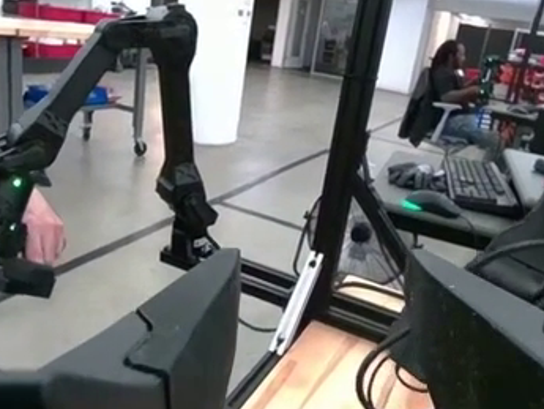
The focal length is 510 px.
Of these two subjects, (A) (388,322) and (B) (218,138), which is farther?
(B) (218,138)

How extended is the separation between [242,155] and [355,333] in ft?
14.341

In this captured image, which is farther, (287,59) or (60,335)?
(287,59)

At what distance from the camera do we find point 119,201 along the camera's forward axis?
141.50 inches

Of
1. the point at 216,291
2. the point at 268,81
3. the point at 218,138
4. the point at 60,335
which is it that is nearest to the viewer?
the point at 216,291

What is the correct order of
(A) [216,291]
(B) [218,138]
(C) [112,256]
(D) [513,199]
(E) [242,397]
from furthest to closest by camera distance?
(B) [218,138] → (C) [112,256] → (D) [513,199] → (E) [242,397] → (A) [216,291]

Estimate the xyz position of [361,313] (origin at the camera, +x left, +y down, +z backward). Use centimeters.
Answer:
(-14.0, 16.8, -80.4)

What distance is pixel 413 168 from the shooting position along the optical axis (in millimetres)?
1378

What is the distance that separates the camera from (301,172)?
4784 mm

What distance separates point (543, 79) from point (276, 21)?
117.42 inches

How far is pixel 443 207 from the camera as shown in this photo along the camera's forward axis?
1.161 meters

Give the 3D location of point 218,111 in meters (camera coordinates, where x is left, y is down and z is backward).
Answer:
(0.512, -0.893, -4.875)

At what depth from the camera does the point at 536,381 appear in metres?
0.062

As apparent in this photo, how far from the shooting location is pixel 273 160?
16.494 ft

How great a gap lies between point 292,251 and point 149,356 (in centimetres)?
312.0

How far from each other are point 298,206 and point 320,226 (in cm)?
319.5

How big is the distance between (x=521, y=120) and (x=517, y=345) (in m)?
3.805

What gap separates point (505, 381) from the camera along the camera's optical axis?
0.226 feet

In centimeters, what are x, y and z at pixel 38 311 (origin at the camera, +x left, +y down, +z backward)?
(102.0, 46.6, -226.1)

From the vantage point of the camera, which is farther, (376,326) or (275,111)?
(275,111)

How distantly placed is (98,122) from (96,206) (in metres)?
2.263

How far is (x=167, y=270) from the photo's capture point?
2773 millimetres

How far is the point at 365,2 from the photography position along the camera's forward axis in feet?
2.078
